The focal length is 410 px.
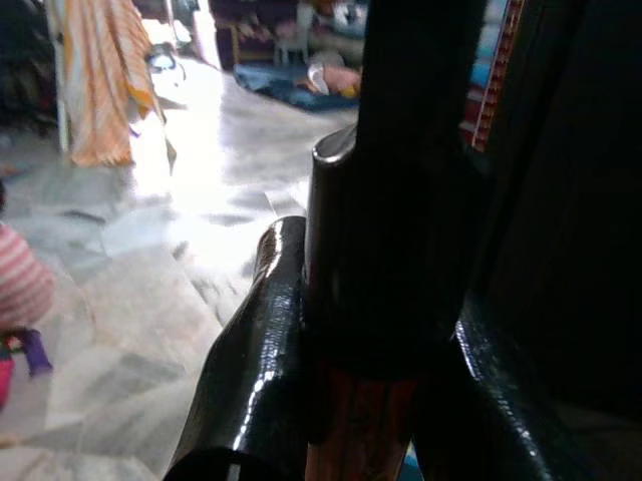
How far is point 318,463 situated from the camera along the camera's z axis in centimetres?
7.7

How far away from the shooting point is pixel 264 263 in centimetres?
7.9

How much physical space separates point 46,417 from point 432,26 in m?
1.127

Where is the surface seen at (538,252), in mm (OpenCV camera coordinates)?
(440, 24, 830)

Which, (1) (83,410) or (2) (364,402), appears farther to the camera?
(1) (83,410)

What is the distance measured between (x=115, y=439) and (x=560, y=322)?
98.7 cm

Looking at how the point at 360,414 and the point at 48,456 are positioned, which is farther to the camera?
the point at 48,456

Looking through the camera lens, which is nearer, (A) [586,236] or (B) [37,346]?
(A) [586,236]

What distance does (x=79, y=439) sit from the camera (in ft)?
2.833

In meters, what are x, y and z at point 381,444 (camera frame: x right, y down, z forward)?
(0.010, 0.036, 0.071)

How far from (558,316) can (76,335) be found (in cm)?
118.5

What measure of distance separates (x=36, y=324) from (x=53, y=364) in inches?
6.73

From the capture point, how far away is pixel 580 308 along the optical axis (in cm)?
85.9

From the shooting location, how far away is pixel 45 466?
32.22 inches

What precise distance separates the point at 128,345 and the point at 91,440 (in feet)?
0.837

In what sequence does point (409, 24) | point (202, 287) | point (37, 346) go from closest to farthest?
point (409, 24) < point (37, 346) < point (202, 287)

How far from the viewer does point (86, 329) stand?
1.107 meters

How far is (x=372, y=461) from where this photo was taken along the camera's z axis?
0.242ft

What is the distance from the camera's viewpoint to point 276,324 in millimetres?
61

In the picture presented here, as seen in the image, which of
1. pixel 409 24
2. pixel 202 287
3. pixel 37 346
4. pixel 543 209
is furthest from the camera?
pixel 202 287

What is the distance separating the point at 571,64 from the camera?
637 mm

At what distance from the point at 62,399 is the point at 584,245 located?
1.174 meters

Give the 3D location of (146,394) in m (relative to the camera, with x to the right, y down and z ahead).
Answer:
(-0.410, 0.361, 0.953)
